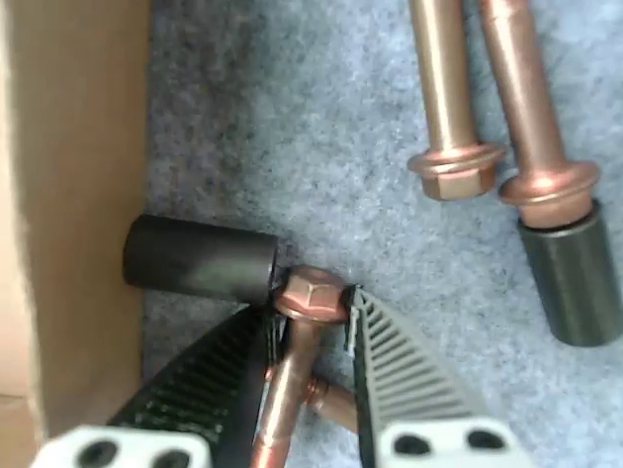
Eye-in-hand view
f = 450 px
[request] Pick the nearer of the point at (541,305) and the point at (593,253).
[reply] The point at (593,253) is in front.
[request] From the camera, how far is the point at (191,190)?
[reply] 11.4 centimeters.
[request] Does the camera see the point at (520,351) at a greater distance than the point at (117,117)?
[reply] yes
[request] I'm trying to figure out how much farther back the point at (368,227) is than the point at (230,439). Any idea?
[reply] 3.3 centimeters behind.
